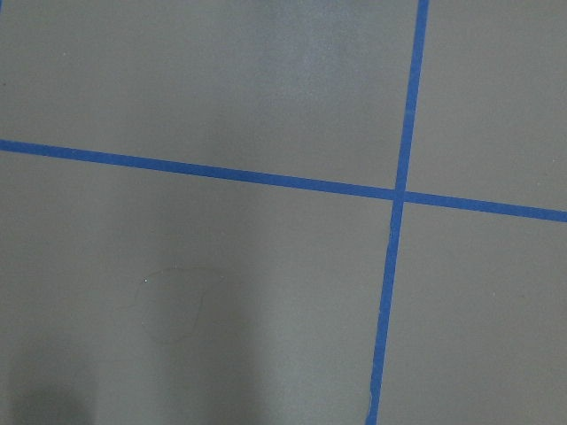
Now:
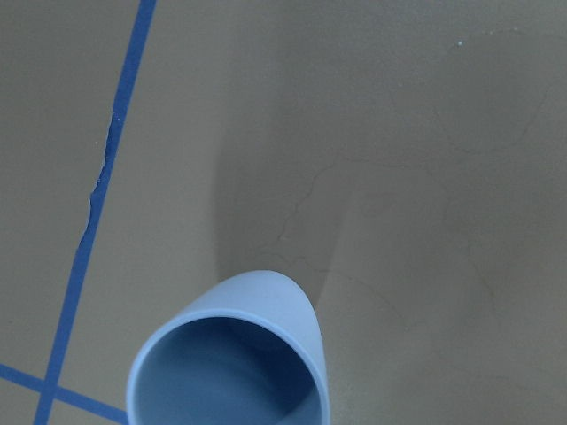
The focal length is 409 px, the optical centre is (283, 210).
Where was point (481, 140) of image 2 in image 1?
[169, 336]
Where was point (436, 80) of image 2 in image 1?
[134, 305]
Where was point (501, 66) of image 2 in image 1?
[171, 291]
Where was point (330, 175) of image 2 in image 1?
[81, 375]
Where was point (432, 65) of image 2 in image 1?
[130, 296]
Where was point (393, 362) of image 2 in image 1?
out of view
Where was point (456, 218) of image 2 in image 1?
[166, 387]
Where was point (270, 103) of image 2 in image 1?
[34, 336]
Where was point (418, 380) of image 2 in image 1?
out of view
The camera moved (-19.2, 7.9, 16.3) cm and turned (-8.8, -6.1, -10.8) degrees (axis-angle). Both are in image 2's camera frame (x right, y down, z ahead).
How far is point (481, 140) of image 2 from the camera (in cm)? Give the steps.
Same point in image 1: (169, 336)
Lens distortion: small
With the camera's turn undone = (169, 336) rotated by (8.8, 6.1, 10.8) degrees = (203, 250)
Shift in x = 203 - 481 = -278 px
Pixels from centre = 203 - 283 = -80 px
Depth = (focal length * move right - pixels from centre * move ahead) / shift = (409 * (-19.2) - (-80) * 16.3) / (-278) = (-7852.8 - (-1304)) / (-278) = -6548.8 / (-278) = 23.6 cm
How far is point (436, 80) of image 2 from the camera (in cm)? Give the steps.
Same point in image 1: (134, 305)
Lens distortion: small
With the camera's turn undone = (134, 305) rotated by (8.8, 6.1, 10.8) degrees = (175, 215)
Shift in x = 175 - 436 = -261 px
Pixels from centre = 175 - 283 = -108 px
Depth = (focal length * move right - pixels from centre * move ahead) / shift = (409 * (-19.2) - (-108) * 16.3) / (-261) = (-7852.8 - (-1760.4)) / (-261) = -6092.4 / (-261) = 23.3 cm
